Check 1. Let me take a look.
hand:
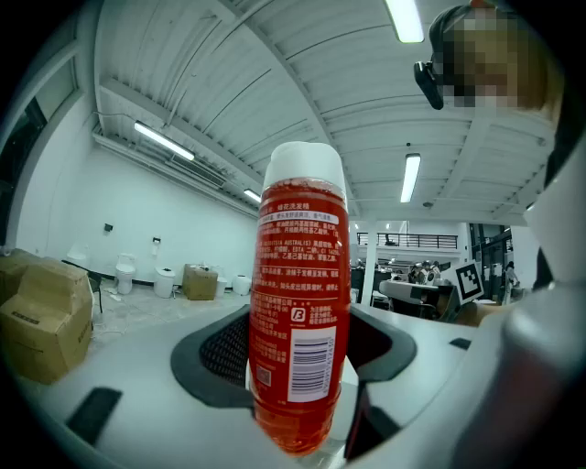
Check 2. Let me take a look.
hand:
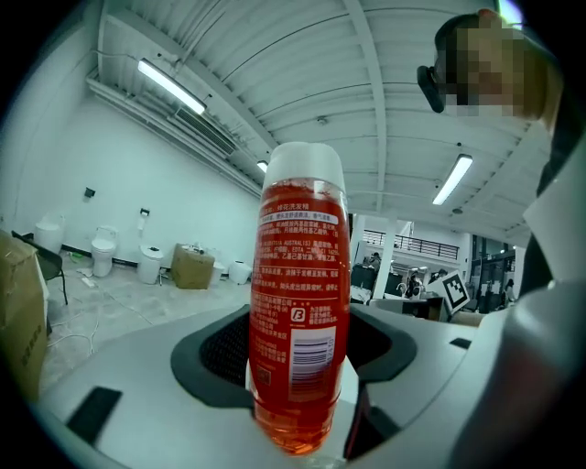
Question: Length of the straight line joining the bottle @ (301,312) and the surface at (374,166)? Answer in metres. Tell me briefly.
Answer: Straight line: 2.73 metres.

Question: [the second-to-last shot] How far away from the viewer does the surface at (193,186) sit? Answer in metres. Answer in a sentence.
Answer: I'd say 2.79 metres.

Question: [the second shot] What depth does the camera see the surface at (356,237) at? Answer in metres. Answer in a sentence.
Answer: That's 4.05 metres.

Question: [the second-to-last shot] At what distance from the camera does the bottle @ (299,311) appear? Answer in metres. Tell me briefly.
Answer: Estimated at 0.06 metres.

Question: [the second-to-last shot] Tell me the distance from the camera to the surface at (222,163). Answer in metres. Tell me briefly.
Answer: Roughly 2.58 metres.

